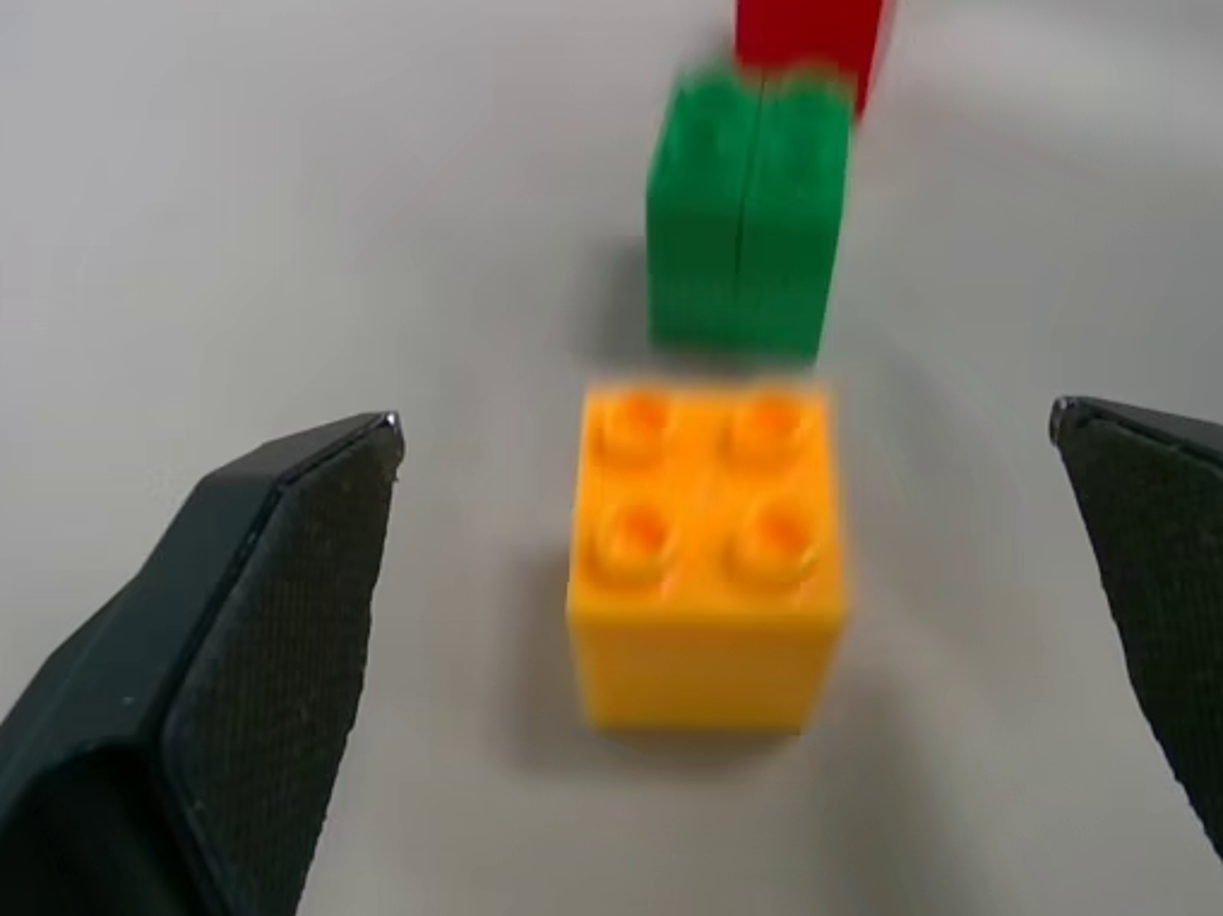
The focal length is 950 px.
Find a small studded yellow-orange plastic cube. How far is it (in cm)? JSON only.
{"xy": [707, 595], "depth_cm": 10.3}
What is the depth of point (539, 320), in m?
0.176
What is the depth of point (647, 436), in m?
0.114
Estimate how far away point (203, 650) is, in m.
0.061
